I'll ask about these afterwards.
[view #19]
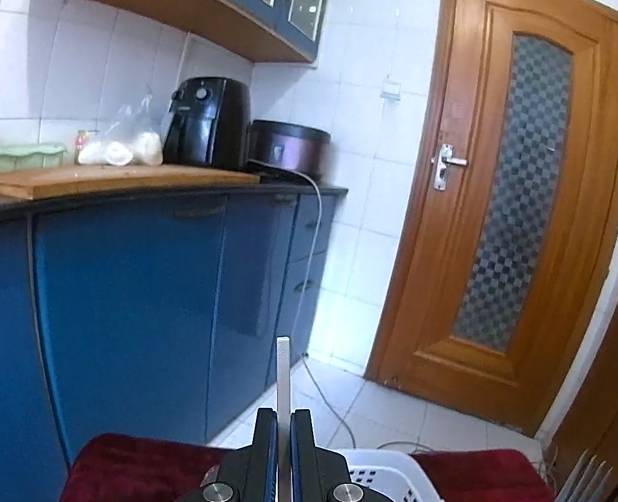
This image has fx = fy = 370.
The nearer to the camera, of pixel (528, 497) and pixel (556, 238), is pixel (528, 497).
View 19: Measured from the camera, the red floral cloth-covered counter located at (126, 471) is 29 cm away.
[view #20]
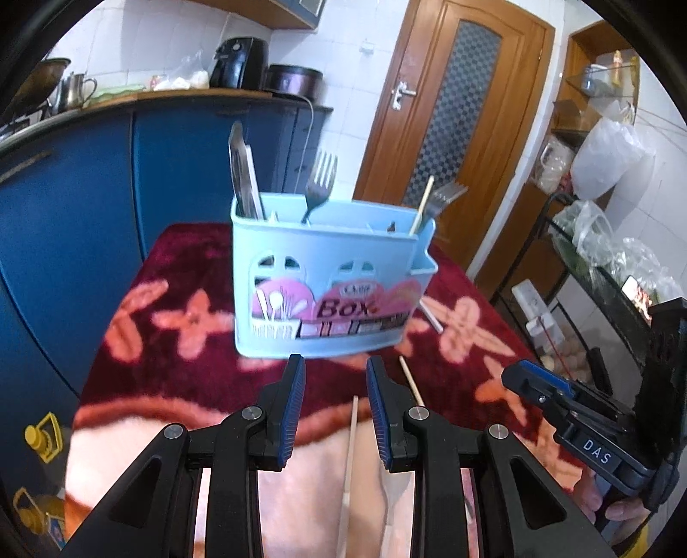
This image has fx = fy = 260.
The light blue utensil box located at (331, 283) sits 21 cm from the camera.
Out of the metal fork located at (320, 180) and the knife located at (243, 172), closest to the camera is the knife.
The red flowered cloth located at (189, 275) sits 31 cm from the camera.
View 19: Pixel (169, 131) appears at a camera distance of 97 cm.
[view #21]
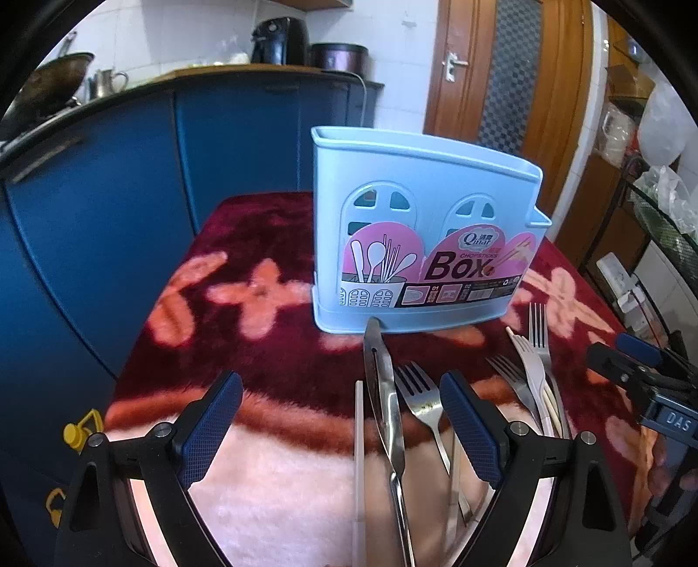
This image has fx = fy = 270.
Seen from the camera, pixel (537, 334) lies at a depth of 20 cm.
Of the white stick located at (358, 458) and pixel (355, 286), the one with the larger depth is pixel (355, 286).
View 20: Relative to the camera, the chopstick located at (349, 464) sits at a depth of 18 cm.
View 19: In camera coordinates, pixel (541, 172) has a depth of 120 cm.
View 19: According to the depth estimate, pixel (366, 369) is 159 cm from the camera.
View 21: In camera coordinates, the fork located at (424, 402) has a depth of 15 cm.
